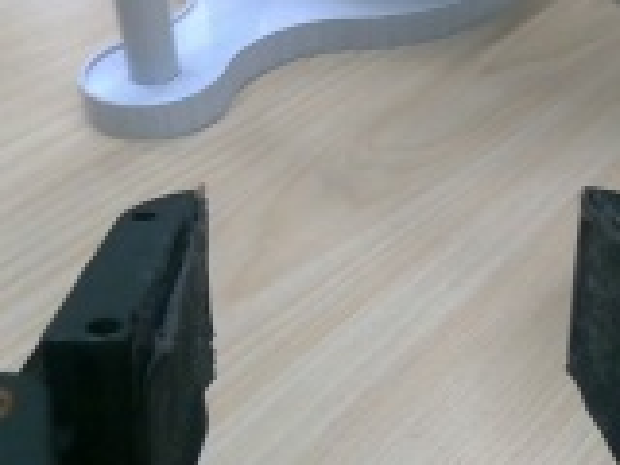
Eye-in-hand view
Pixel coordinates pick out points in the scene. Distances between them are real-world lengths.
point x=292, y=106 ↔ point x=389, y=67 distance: 4.9 centimeters.
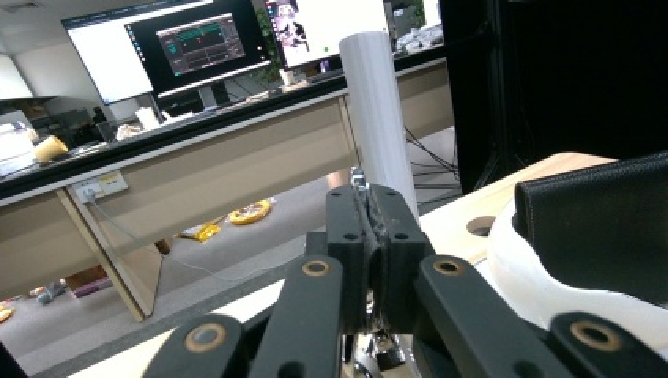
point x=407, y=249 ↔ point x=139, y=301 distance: 178.5 centimeters.
